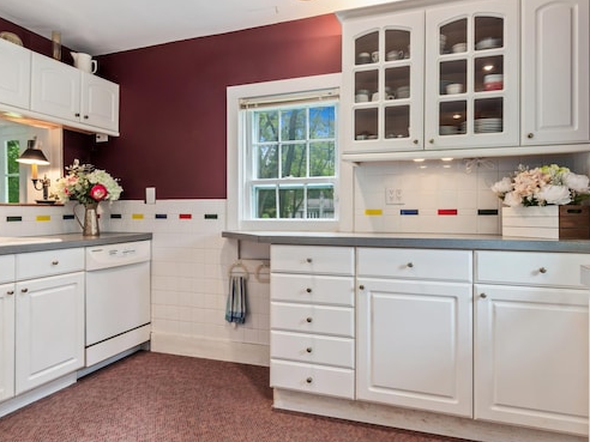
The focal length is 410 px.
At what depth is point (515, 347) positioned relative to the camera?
75.2 inches

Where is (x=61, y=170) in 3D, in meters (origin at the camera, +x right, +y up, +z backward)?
(-1.82, 0.39, -3.21)

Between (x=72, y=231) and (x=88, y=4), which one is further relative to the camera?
(x=72, y=231)

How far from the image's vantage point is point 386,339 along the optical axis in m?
2.10

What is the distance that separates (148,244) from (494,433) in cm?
258

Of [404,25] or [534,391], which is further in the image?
[404,25]

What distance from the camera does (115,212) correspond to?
136 inches

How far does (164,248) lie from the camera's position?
327 cm

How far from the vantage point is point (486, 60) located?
7.27ft

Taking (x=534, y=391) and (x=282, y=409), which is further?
(x=282, y=409)

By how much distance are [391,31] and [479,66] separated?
53 cm

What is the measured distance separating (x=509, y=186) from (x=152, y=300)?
2653mm

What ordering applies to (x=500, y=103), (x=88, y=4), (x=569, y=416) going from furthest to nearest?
(x=88, y=4)
(x=500, y=103)
(x=569, y=416)

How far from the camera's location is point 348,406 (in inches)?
88.1

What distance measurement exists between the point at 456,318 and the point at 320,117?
165 cm

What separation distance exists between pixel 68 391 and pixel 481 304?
2430mm

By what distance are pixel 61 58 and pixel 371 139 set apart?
2.58 m

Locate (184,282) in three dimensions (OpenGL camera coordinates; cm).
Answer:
(-86, -47, -323)

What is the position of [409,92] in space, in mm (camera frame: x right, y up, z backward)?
(650, 730, -2353)

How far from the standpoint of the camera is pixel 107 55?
3451 millimetres

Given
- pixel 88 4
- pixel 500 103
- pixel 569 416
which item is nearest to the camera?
pixel 569 416

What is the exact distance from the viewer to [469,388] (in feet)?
6.48

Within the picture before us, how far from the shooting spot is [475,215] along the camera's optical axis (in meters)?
2.51
